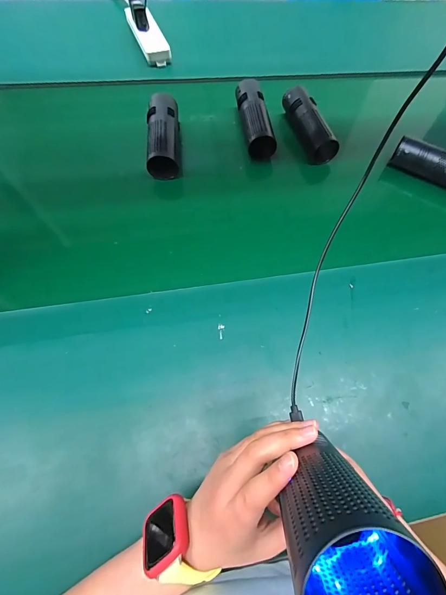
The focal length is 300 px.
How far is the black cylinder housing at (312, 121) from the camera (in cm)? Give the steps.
Opposite edges: (288, 89), (327, 162)
Physical span ≈ 16.8 cm
Apparent span = √((327 − 288)² + (162 − 89)²) = 83 px
Distance = focal length × physical span ÷ apparent span = 300 × 16.8 ÷ 83 = 60.7 cm
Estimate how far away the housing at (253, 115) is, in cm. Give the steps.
Opposite edges: (243, 79), (265, 161)
Physical span ≈ 17.0 cm
Apparent span = √((265 − 243)² + (161 − 79)²) = 85 px
Distance = focal length × physical span ÷ apparent span = 300 × 17.0 ÷ 85 = 60.0 cm
